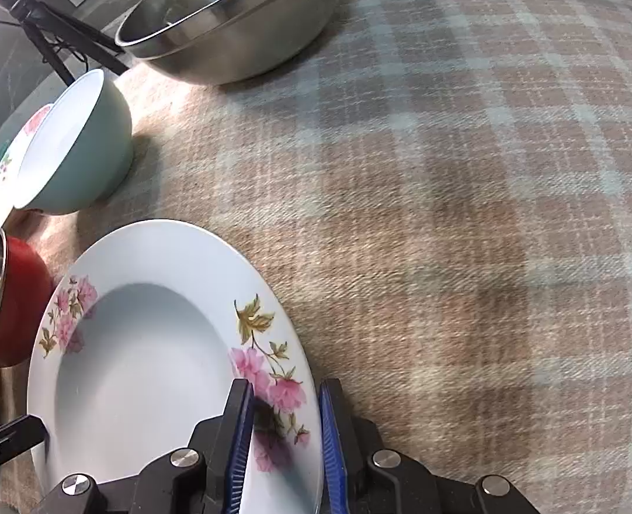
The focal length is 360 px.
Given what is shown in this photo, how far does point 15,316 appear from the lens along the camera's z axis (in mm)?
178

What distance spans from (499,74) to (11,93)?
68.8 cm

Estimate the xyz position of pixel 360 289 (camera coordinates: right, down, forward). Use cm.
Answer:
(1.8, 1.3, 14.6)

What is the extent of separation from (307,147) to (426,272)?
0.086 m

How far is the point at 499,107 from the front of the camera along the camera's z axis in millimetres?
149

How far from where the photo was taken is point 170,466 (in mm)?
66

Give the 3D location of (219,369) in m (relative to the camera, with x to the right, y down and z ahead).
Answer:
(-0.040, 0.046, 0.140)

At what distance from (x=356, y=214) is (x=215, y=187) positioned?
0.266 feet

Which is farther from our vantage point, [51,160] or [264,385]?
[51,160]

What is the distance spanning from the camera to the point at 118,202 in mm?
219

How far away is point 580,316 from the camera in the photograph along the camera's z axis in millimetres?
113

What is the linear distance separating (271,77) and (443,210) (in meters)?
0.135

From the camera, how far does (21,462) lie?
0.642 feet

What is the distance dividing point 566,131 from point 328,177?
0.398ft

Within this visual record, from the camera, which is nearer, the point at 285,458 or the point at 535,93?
the point at 285,458

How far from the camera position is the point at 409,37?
7.10 inches

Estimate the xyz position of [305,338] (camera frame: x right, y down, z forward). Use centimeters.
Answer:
(-0.4, 3.4, 14.7)

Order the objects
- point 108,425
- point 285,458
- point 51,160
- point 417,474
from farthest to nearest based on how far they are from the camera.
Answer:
1. point 51,160
2. point 108,425
3. point 285,458
4. point 417,474

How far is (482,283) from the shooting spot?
13.0 centimetres

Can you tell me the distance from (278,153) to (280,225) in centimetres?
4.1

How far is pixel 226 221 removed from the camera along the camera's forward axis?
0.180 metres

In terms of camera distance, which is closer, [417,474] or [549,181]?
[417,474]

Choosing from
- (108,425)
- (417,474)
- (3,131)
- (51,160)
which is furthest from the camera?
(3,131)
